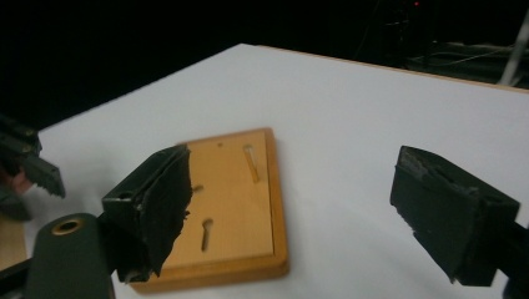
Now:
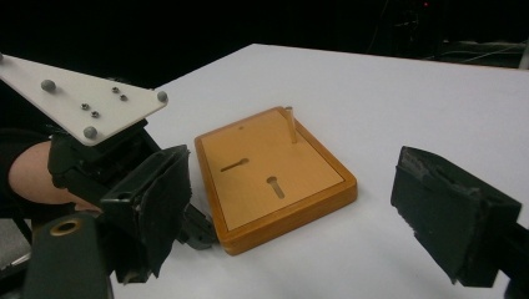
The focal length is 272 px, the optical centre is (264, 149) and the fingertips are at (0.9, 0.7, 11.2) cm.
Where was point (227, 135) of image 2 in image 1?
[204, 149]
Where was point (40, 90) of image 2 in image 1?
out of view
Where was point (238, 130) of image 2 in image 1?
[217, 146]
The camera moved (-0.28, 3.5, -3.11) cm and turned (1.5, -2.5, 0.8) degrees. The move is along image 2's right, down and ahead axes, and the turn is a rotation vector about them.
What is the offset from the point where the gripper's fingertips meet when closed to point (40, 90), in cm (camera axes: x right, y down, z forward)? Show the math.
In image 1: out of view, so can't triangulate
Depth by eye ≈ 14.9 cm
Right of the camera = (x − centre x) × depth ÷ focal length = (40 − 264) × 14.9 ÷ 272 = -12.3 cm
Down from the camera = (y − centre y) × depth ÷ focal length = (90 − 149) × 14.9 ÷ 272 = -3.2 cm
Offset = (right, down, depth) − fingertips = (-12.3, -3.2, 14.9) − (0.9, 0.7, 11.2) = (-13.2, -3.9, 3.7) cm
Between the fingers? no
